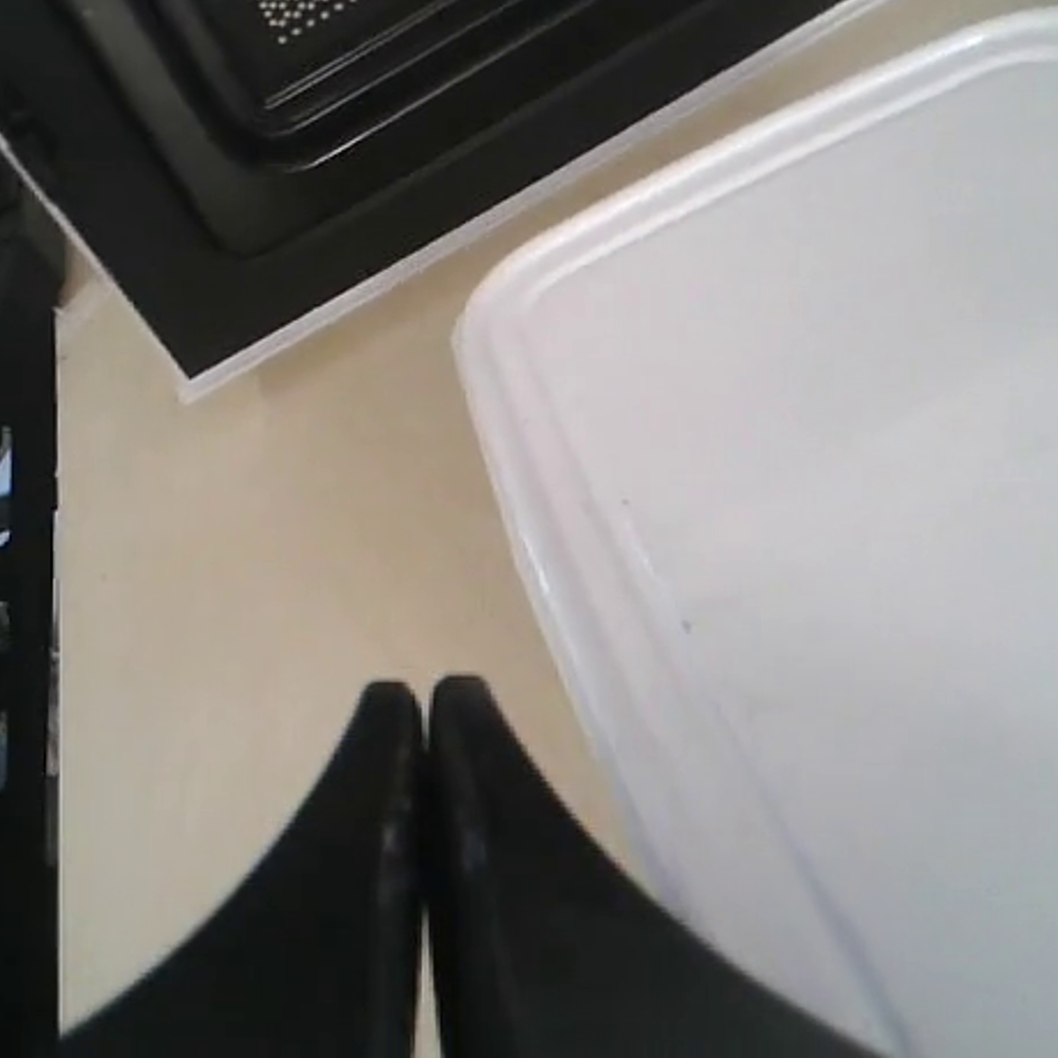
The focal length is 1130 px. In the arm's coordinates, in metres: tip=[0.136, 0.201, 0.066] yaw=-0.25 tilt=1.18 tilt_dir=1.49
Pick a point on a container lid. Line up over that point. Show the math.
Container lid: at (821, 399)
Going straight down, the gripper lands at: (619, 1034)
Gap right in the image ≈ 0.061 m
Gap up in the image ≈ 0.119 m
Image right, in the arm's axes = (cos(yaw), sin(yaw)) = (cos(-0.25), sin(-0.25)) = (0.969, -0.247)
Image up, in the arm's axes = (-sin(yaw), cos(yaw)) = (0.247, 0.969)
Move = gap right * image right + gap up * image up = 0.061 * (0.969, -0.247) + 0.119 * (0.247, 0.969) = (0.089, 0.100) m
Goal = tip + move = (0.136, 0.201) + (0.089, 0.100) = (0.225, 0.301) m
Distance to move = sqrt(0.089^2 + 0.100^2) = 0.134 m
Already lined up (within 0.02 m)? 0.134 >= 0.02, so no
